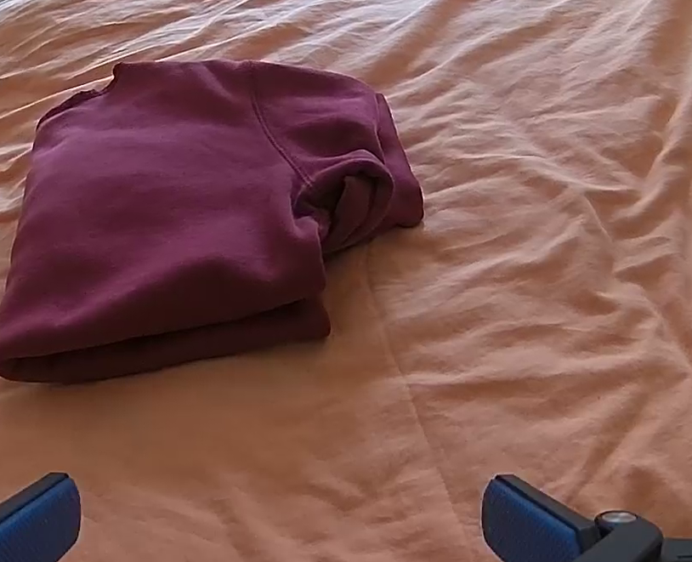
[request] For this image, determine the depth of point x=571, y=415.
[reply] ~11.4 inches.
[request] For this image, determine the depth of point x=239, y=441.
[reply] ~11.7 inches.
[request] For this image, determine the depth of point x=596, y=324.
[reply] ~12.9 inches.
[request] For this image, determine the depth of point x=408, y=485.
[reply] ~10.9 inches.
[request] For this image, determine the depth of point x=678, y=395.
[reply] ~11.4 inches.
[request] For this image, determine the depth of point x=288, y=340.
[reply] ~13.3 inches.
